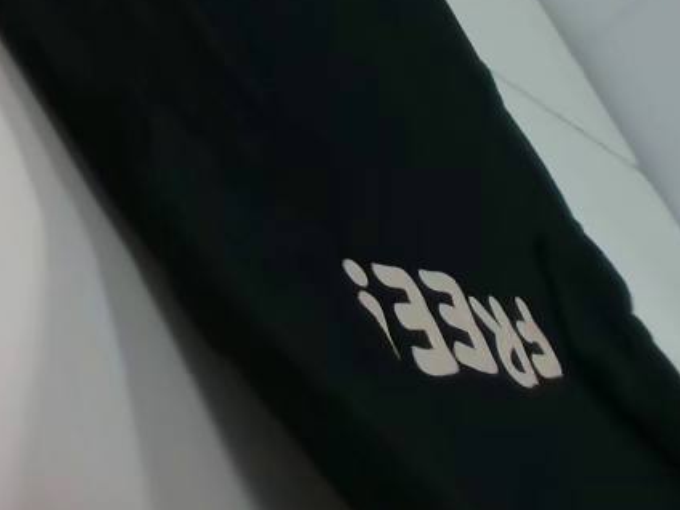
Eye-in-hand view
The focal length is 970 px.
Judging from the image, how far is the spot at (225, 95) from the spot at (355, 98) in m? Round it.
roughly 0.12 m

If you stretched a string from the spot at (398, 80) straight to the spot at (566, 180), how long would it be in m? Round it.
Approximately 0.27 m.

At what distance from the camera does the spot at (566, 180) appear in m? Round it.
Around 0.78 m.

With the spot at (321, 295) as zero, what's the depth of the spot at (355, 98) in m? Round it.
0.14 m, approximately.

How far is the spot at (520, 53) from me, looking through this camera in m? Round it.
The spot at (520, 53) sits about 0.94 m away.

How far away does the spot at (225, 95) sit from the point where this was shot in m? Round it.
0.40 m, roughly.

